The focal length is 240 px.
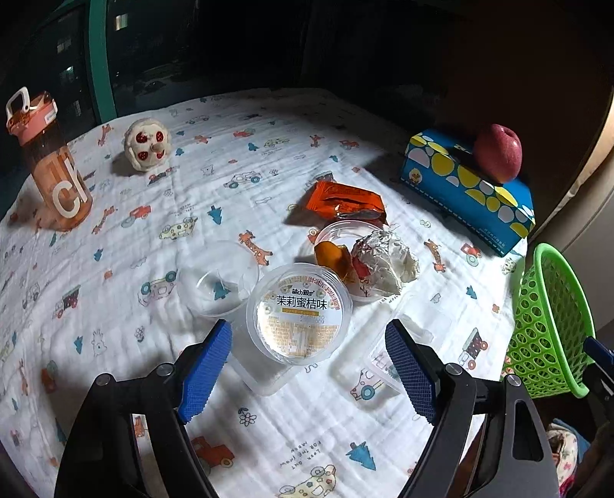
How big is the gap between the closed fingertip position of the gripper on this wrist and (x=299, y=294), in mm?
30

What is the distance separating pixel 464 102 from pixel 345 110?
0.321 metres

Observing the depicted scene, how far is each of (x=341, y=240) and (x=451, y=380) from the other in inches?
8.20

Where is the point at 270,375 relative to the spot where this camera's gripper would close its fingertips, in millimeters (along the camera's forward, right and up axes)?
(41, -28, -57)

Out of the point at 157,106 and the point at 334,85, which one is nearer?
the point at 157,106

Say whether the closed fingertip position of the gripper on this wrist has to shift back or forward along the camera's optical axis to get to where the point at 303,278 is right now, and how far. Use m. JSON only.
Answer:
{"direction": "forward", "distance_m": 0.025}

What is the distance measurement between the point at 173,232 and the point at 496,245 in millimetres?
449

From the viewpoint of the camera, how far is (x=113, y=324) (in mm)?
168

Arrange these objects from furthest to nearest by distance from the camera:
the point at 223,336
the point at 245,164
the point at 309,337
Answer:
the point at 245,164 > the point at 309,337 > the point at 223,336

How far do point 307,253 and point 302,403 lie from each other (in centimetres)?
14.7

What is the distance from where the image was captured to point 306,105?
1.709ft

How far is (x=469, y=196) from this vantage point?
0.267 m

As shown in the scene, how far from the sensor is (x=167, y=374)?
2.69 inches

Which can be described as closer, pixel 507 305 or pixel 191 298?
pixel 191 298

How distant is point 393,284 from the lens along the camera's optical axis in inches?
7.14

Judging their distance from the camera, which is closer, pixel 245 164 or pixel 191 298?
pixel 191 298

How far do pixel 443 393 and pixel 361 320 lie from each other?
5.71 inches

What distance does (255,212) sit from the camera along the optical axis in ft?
0.892

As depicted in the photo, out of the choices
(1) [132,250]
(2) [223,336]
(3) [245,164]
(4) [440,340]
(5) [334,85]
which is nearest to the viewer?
(2) [223,336]

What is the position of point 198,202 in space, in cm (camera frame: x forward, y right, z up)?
(27.2, -13.6, 7.5)

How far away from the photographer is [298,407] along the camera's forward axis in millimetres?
158

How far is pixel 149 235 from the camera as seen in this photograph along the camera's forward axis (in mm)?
234

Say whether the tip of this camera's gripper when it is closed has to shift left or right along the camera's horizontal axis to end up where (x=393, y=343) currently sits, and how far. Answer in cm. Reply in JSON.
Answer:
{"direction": "right", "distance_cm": 4.3}

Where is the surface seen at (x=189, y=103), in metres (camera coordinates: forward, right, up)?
(0.431, -0.285, 0.384)

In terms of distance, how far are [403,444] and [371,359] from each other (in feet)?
0.277

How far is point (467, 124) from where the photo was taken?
32.4 cm

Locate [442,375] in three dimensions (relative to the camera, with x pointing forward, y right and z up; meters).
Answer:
(0.070, 0.051, -0.043)
